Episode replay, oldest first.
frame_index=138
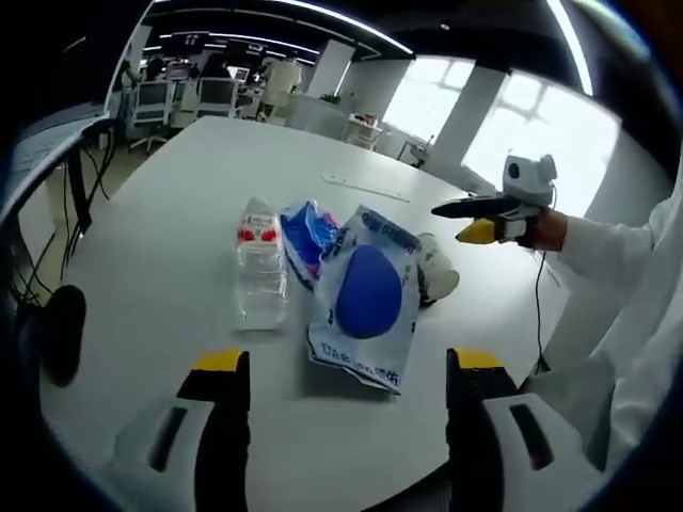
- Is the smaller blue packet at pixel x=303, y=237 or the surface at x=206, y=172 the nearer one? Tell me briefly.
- Looks like the smaller blue packet at pixel x=303, y=237.
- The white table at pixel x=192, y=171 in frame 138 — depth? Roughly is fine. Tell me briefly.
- About 35 cm from the camera.
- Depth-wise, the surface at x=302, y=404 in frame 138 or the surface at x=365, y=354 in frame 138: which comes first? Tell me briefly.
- The surface at x=302, y=404 in frame 138.
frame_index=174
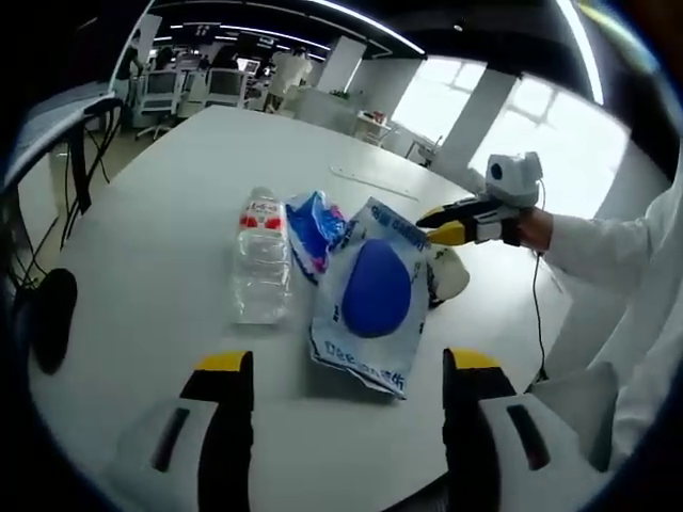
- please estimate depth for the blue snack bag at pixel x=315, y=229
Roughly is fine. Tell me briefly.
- I'd estimate 29 cm.
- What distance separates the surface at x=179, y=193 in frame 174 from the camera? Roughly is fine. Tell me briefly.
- The camera is 25 cm from the surface at x=179, y=193 in frame 174.
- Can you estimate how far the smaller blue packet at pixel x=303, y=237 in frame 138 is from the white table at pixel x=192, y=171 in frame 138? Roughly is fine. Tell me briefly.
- About 29 cm, straight-line.
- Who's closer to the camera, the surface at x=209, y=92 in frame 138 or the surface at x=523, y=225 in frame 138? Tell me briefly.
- It's the surface at x=523, y=225 in frame 138.
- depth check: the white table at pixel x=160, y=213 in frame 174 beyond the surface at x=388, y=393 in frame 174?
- yes
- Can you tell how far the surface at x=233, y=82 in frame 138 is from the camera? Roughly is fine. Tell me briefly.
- It's 160 cm away.
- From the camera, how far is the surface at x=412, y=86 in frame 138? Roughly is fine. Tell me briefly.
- 338 cm or so.
